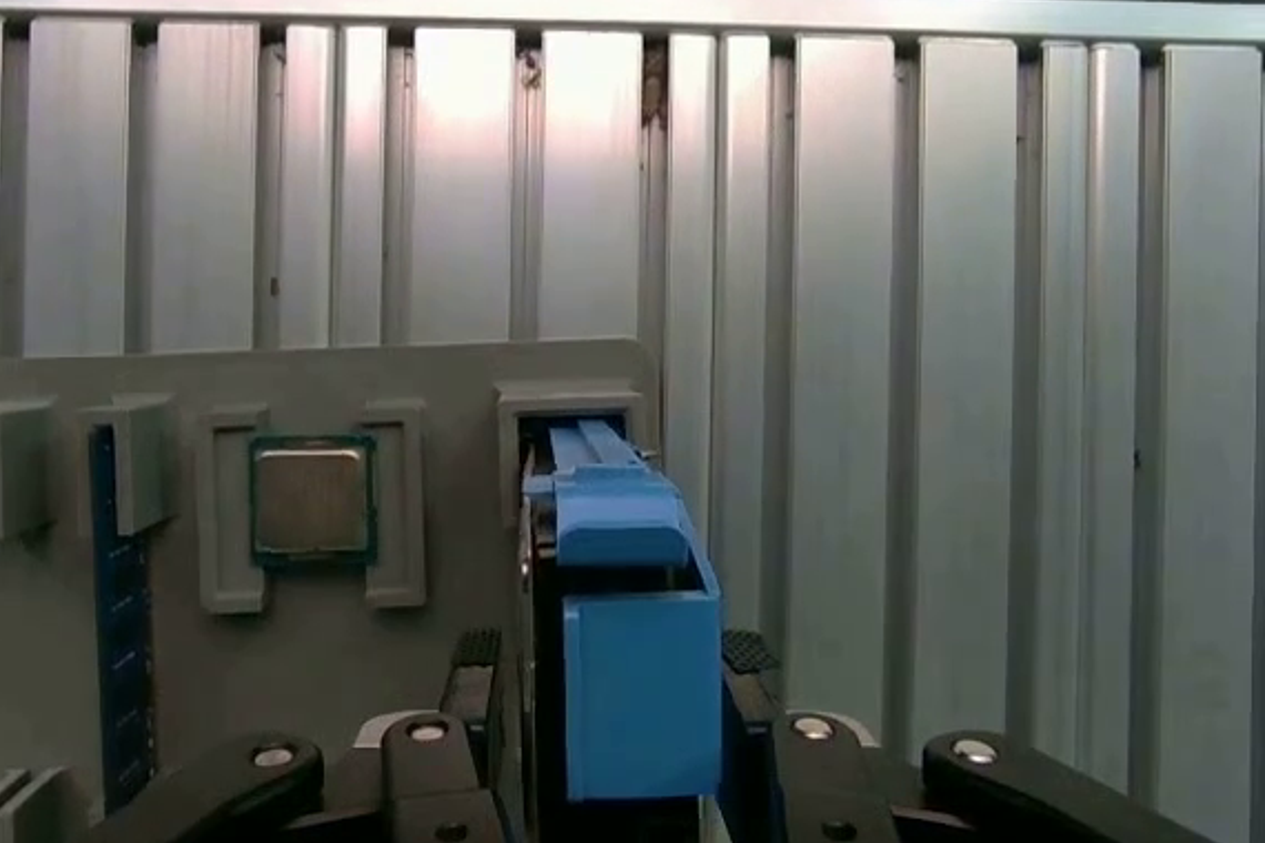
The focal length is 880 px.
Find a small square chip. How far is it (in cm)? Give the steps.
Location: (314, 500)
Endpoints: (311, 436), (315, 563)
Span in pixels = sqrt((315 - 311)**2 + (563 - 436)**2) = 127 px
Actual span ~ 3.6 cm
Depth = focal length * actual span / span in pixels = 880 * 3.6 / 127 = 24.9 cm
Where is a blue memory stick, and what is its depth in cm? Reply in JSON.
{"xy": [118, 613], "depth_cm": 24.4}
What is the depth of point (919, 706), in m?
0.28
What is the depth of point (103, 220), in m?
0.27
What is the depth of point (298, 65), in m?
0.27
